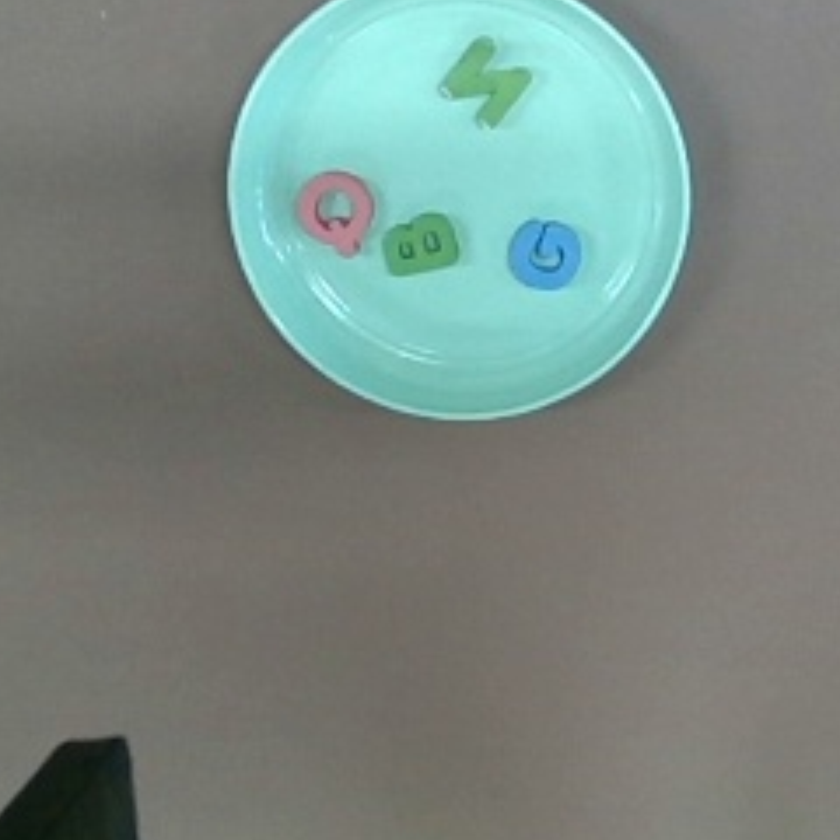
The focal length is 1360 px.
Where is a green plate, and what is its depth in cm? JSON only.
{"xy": [456, 169], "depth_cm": 60.0}
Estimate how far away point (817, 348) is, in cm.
62.1
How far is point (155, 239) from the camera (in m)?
0.612
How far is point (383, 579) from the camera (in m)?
0.649
